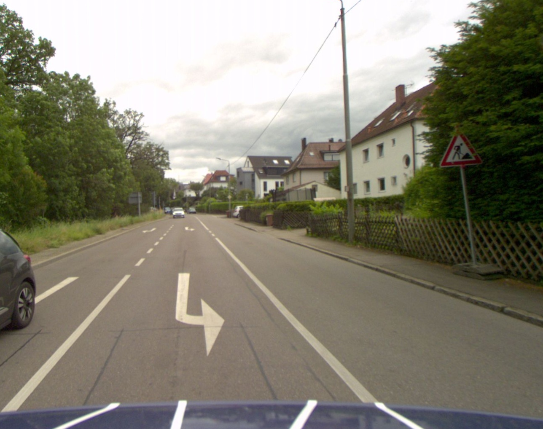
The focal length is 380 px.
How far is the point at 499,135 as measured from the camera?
23.1 ft

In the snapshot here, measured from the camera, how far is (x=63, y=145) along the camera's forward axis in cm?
2660

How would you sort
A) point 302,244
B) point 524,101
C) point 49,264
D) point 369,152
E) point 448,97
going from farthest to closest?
point 369,152, point 302,244, point 49,264, point 448,97, point 524,101

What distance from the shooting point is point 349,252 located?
44.5ft

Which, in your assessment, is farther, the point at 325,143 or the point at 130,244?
the point at 325,143

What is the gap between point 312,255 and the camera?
13346 mm

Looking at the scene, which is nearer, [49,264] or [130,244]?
[49,264]

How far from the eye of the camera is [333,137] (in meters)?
62.2

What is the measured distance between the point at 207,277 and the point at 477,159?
585 centimetres

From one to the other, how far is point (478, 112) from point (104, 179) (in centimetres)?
3036

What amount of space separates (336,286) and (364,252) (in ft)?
17.1

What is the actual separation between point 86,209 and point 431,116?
30971 millimetres

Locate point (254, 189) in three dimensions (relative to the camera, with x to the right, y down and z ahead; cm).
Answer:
(-441, -505, 8024)

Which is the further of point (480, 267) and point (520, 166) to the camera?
point (480, 267)

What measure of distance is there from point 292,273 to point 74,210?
27.6 metres

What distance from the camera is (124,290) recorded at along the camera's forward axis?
7.43 meters

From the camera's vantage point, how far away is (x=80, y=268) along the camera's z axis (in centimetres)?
1021

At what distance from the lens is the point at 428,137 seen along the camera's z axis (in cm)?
1001

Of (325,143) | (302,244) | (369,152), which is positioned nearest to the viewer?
(302,244)

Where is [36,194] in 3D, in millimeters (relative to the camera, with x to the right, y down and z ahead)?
(-14713, -1275, 21335)

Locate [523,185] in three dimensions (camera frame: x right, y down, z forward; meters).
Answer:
(4.23, -0.52, 7.96)

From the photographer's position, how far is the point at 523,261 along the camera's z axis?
8.11 meters

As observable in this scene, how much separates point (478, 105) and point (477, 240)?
270 cm
